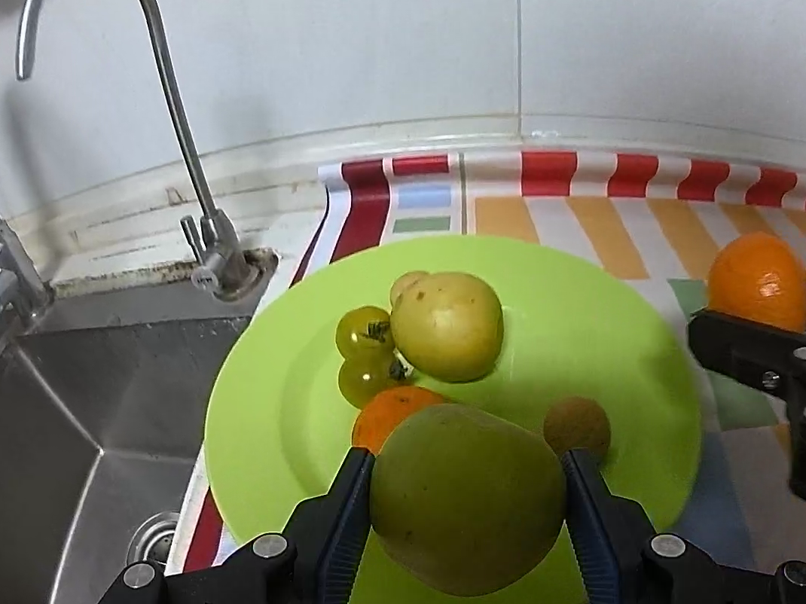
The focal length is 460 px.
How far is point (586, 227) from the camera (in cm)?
31.7
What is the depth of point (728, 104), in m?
0.307
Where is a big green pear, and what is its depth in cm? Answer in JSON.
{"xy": [468, 499], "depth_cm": 9.0}
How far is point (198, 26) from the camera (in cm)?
25.2
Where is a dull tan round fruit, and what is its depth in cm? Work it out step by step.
Location: (577, 424)
Edge pixels: (543, 423), (611, 431)
Apparent span = √((611 − 543)² + (431 − 423)²) = 68 px
Real span ≈ 2.7 cm
Distance from the camera = focal length × real span ÷ apparent span = 460 × 2.7 ÷ 68 = 18.3 cm
